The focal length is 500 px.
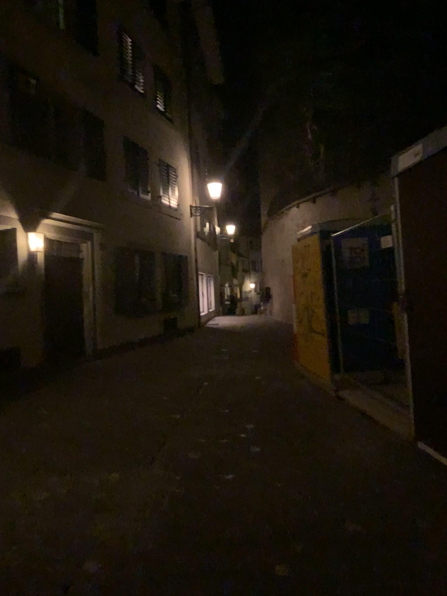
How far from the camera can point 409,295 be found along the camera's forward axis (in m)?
4.02

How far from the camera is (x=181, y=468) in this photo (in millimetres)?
4207

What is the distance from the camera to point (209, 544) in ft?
9.68

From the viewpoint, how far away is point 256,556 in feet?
9.14

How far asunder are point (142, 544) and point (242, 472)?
1.20 m

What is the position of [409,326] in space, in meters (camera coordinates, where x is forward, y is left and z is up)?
(4.06, -1.53, -0.28)

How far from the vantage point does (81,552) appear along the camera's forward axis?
2979 millimetres

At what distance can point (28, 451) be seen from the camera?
4.62 meters

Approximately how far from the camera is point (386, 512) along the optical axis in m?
3.17

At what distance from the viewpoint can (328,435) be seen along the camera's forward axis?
4879 millimetres

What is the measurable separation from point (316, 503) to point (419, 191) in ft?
7.88

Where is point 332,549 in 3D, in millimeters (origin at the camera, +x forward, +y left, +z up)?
(2787, -618, -1443)

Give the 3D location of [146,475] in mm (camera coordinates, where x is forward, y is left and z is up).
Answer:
(4082, 621, -1503)

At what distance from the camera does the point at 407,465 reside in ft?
12.8
